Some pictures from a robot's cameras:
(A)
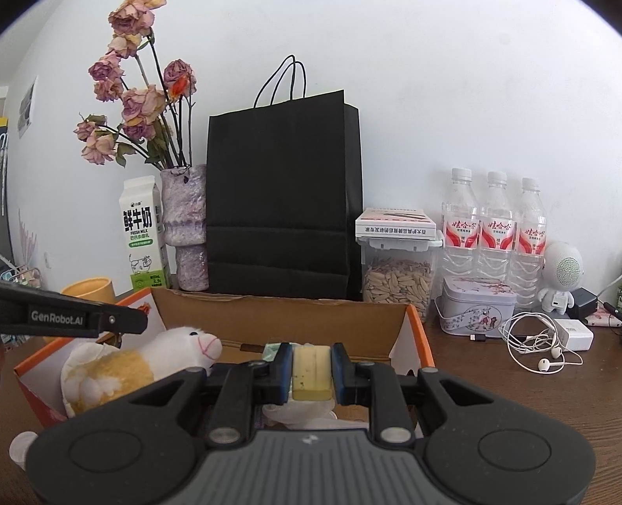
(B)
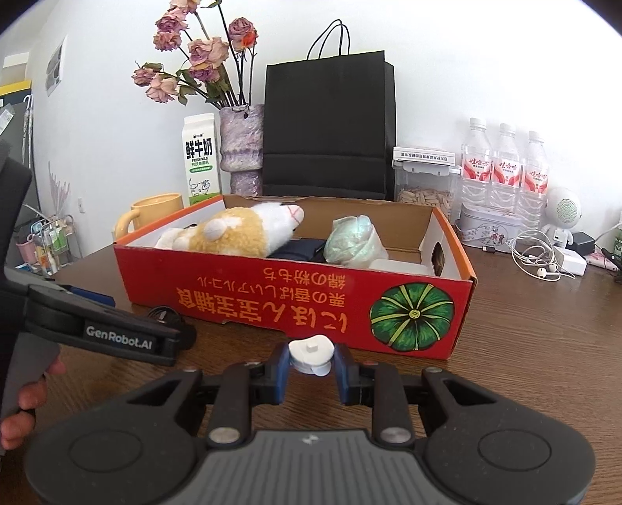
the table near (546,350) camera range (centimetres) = 19
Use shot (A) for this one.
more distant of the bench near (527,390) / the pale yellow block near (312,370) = bench
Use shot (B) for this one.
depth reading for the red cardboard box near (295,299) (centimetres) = 21
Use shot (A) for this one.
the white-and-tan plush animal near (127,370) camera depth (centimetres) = 14
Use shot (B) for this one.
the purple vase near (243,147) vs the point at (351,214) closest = point at (351,214)
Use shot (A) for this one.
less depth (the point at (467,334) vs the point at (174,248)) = point at (467,334)
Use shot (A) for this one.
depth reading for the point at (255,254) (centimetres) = 47
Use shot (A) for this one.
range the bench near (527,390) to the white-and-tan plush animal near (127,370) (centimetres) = 36
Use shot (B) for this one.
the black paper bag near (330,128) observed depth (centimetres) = 51
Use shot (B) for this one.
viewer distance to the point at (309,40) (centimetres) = 55
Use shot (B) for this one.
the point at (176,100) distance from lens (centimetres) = 77
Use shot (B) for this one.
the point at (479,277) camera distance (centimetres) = 33
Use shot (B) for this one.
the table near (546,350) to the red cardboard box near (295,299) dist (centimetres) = 24
